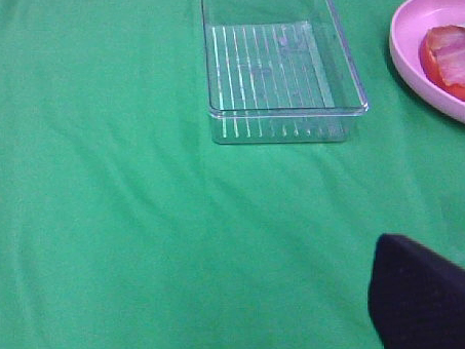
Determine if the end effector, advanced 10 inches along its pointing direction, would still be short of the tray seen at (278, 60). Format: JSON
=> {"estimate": true}
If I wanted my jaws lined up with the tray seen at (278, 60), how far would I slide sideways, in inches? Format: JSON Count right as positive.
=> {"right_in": 4.8}
